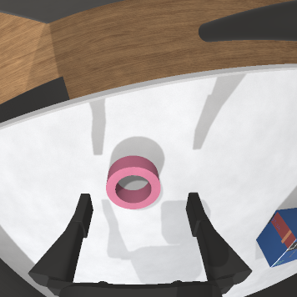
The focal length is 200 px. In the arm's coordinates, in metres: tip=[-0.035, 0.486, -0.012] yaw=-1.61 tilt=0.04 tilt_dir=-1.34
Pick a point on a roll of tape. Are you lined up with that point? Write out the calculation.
Roll of tape: pixel (132, 196)
Where the gripper would land: (137, 176)
Gap right in the image ~ -0.004 m
Gap up in the image ~ -0.016 m
Image right, in the arm's axes = (cos(yaw), sin(yaw)) = (cos(-1.61), sin(-1.61)) = (-0.039, -0.999)
Image up, in the arm's axes = (-sin(yaw), cos(yaw)) = (0.999, -0.039)
Move = gap right * image right + gap up * image up = -0.004 * (-0.039, -0.999) + (-0.016) * (0.999, -0.039) = (-0.016, 0.005) m
Goal = tip + move = (-0.035, 0.486) + (-0.016, 0.005) = (-0.051, 0.491) m
Distance to move = sqrt((-0.016)**2 + 0.005**2) = 0.017 m
Lined up (within 0.02 m)? 0.017 < 0.02, so yes
